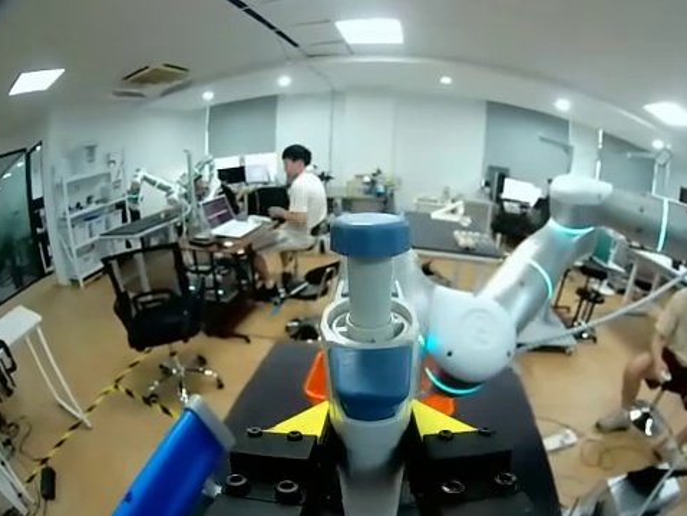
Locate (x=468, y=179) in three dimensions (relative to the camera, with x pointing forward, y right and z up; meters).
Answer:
(4.875, 2.134, 1.404)

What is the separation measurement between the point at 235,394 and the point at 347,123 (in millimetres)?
4525

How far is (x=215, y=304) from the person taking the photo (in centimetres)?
240.1

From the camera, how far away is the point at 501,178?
4479 millimetres

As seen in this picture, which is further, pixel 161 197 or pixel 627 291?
pixel 161 197

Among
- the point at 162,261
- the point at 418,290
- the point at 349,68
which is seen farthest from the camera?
the point at 349,68

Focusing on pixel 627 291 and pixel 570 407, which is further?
pixel 627 291

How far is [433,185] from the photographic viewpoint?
5.023 metres

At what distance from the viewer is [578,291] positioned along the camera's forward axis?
2.158 metres

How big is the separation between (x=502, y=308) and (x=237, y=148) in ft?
20.411

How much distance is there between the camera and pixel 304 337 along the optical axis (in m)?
2.213

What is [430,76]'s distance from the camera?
3603mm

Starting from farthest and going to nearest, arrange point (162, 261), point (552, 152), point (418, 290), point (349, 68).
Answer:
point (552, 152)
point (349, 68)
point (162, 261)
point (418, 290)

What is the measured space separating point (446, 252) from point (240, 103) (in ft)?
17.843

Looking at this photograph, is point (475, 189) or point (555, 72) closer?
point (555, 72)

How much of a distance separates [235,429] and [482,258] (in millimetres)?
1610

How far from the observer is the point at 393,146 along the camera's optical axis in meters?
4.941

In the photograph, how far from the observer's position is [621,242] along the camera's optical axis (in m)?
2.910

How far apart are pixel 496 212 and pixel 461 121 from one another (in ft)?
5.632

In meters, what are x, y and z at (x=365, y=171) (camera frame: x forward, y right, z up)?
(5.006, 0.346, 1.473)

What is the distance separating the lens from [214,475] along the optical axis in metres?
0.411

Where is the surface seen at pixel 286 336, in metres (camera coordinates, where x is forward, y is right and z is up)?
(2.199, -0.434, -0.577)

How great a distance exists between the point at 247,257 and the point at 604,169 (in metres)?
6.145
